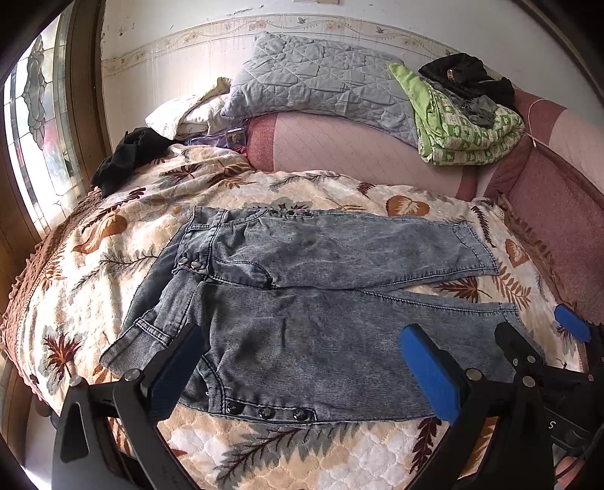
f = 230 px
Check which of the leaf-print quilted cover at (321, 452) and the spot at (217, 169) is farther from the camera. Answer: The spot at (217, 169)
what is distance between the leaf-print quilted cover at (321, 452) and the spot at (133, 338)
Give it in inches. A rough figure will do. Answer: 10 inches
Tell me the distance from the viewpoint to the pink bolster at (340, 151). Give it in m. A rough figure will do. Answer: 0.62 meters
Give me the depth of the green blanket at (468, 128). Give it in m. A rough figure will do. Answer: 0.44 meters
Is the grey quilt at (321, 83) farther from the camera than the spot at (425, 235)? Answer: Yes
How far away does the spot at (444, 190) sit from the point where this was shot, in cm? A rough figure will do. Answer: 65 centimeters
